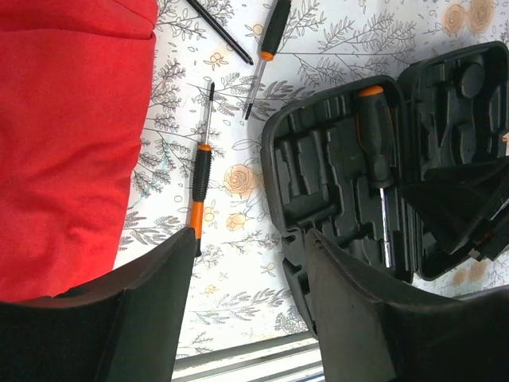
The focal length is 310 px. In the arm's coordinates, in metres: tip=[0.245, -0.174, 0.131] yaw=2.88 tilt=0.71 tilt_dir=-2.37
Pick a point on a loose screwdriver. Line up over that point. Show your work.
Loose screwdriver: pixel (198, 186)
Where the gripper would land: (195, 182)
Error right in the picture ≈ 0.003 m
Error up in the picture ≈ -0.003 m
Picture right, in the arm's axes = (cos(yaw), sin(yaw)) = (cos(2.88), sin(2.88)) = (-0.966, 0.259)
Picture up, in the arm's axes = (-sin(yaw), cos(yaw)) = (-0.259, -0.966)
Move = error right × picture right + error up × picture up = 0.003 × (-0.966, 0.259) + (-0.003) × (-0.259, -0.966) = (-0.002, 0.004) m
New position = tip + move = (0.245, -0.174) + (-0.002, 0.004) = (0.243, -0.170) m
Length of the move = √((-0.002)² + 0.004²) = 0.004 m
Lined up to begin with (within 0.02 m)? 0.004 < 0.02, so yes
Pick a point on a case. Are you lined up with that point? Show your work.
Case: pixel (318, 183)
Where the gripper would land: (195, 182)
Error right in the picture ≈ 0.110 m
Error up in the picture ≈ -0.009 m
Picture right, in the arm's axes = (cos(yaw), sin(yaw)) = (cos(2.88), sin(2.88)) = (-0.966, 0.259)
Picture up, in the arm's axes = (-sin(yaw), cos(yaw)) = (-0.259, -0.966)
Move = error right × picture right + error up × picture up = 0.110 × (-0.966, 0.259) + (-0.009) × (-0.259, -0.966) = (-0.104, 0.037) m
New position = tip + move = (0.245, -0.174) + (-0.104, 0.037) = (0.141, -0.137) m
Length of the move = √((-0.104)² + 0.037²) = 0.110 m
Lined up (within 0.02 m)? 0.110 ≥ 0.02, so no
